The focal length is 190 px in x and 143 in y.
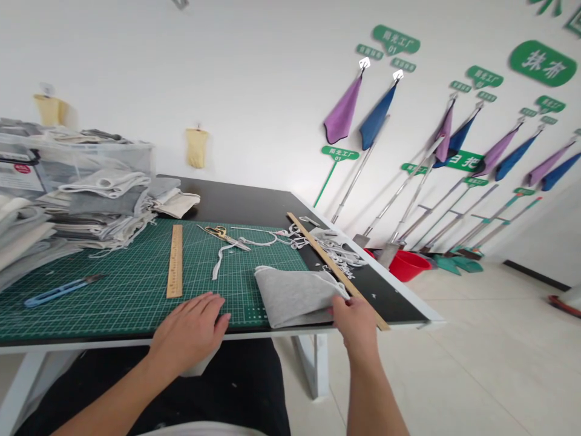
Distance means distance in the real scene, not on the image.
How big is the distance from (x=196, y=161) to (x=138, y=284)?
1.159 metres

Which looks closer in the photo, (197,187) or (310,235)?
(310,235)

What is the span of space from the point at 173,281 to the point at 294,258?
332 millimetres

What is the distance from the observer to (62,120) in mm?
871

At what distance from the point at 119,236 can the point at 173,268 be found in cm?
21.1

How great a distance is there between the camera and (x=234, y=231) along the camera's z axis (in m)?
0.647

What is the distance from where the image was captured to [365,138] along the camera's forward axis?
1418 millimetres

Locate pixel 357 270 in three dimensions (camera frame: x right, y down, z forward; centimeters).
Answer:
(21.0, 22.3, 63.5)

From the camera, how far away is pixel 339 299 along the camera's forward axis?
37.3 cm

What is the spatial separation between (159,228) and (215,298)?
15.50 inches

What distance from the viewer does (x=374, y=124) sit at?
1374 mm

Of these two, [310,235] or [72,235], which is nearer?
[72,235]

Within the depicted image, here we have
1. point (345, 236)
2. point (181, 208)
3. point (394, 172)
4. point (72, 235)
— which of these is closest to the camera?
point (72, 235)

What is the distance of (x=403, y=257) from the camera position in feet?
6.463

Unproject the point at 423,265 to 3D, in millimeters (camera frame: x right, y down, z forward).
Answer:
(1221, 590, 1910)

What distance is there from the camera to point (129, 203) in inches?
16.26

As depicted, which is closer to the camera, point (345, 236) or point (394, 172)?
point (345, 236)

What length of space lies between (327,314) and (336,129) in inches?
54.65

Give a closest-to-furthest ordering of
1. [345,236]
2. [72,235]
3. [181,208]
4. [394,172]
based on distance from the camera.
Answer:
[72,235] → [181,208] → [345,236] → [394,172]

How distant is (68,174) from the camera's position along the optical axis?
499mm

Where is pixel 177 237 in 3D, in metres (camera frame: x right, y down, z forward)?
(-0.344, 0.079, 0.526)

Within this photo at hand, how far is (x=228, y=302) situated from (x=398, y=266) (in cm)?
202.6

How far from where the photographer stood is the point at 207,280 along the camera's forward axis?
1.311 ft
